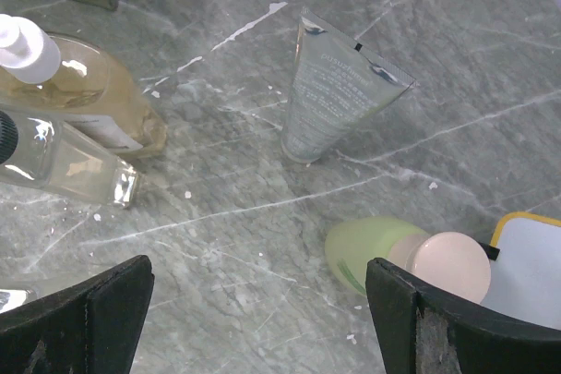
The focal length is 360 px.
side offset the cream bottle at pixel (x=53, y=73) (inches; use signs: + is left) ... +5.1
the grey tube at pixel (x=344, y=83) left/right of gripper ... right
the cream bottle at pixel (x=53, y=73) distance along gripper axis (inches) ... 4.9
TCP to the grey tube at pixel (x=344, y=83) along tool axis (inches) ... 5.1
